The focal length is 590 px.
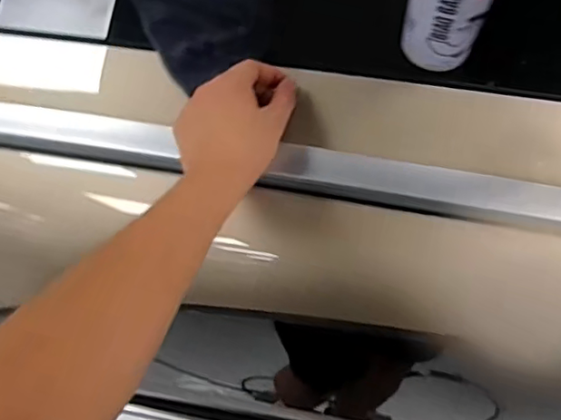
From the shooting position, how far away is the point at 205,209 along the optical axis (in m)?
0.437

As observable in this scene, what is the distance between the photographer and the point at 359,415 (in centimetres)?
140.8

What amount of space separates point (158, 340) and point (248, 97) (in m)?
0.208

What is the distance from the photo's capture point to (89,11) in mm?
1582

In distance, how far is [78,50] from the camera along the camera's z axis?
5.236ft

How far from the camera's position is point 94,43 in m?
1.632

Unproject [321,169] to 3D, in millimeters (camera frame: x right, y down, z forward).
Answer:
(39, -40, 534)

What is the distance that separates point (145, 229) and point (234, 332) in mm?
1048

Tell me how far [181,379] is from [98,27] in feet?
3.141

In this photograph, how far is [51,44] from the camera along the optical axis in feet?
5.197

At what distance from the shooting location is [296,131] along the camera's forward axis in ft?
1.870

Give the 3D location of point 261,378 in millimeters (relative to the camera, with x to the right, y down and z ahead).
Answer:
(-37, 377, 1442)

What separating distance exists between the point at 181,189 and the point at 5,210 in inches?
64.73

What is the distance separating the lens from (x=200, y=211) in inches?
16.99

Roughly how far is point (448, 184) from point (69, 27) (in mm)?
1350

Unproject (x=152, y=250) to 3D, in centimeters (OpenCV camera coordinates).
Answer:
(-8.1, 2.3, 39.1)

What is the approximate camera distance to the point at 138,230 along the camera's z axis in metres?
0.403

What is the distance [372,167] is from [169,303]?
23.5 centimetres
